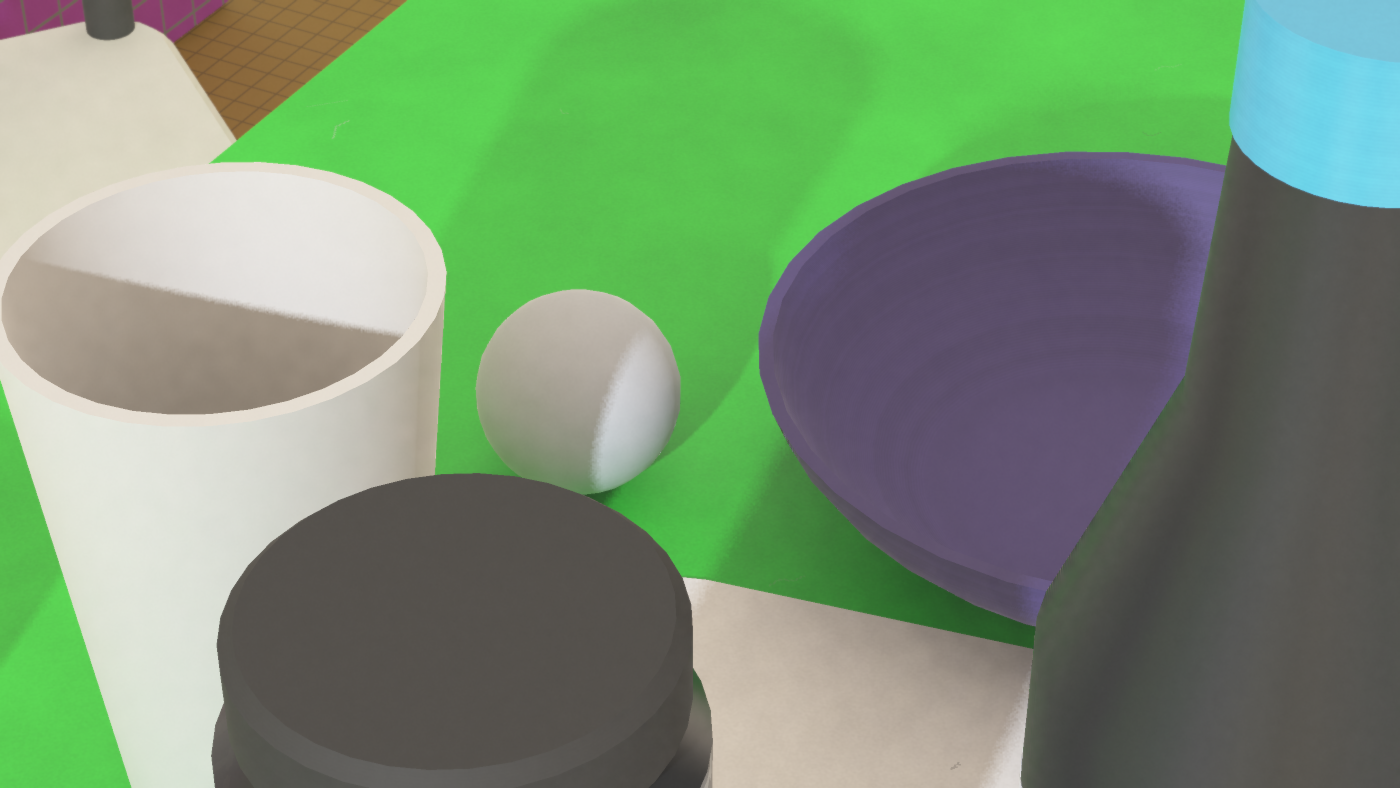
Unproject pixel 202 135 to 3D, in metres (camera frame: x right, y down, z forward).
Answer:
(-0.273, -0.142, 1.515)

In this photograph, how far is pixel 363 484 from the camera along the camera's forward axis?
1.451 feet

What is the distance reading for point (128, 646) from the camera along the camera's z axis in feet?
1.510

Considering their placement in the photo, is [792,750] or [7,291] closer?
[7,291]

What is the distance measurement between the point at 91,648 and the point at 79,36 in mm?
1182

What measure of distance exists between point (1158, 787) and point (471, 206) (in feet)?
1.240

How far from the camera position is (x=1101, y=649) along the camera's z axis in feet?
1.070

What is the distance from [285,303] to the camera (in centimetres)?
49.0

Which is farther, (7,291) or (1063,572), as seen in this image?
(7,291)

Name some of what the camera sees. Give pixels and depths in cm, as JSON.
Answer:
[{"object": "ball", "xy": [578, 391], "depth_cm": 55.6}]

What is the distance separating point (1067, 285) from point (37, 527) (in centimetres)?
23.0

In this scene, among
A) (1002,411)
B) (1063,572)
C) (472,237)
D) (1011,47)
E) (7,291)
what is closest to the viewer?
(1063,572)

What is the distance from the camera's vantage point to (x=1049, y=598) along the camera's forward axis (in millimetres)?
344

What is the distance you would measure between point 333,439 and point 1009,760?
0.159 meters

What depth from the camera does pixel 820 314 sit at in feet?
1.927

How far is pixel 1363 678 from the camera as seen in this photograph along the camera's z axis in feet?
1.022

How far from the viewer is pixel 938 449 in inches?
23.18

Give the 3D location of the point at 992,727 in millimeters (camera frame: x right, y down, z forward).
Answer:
(56, 64, 528)
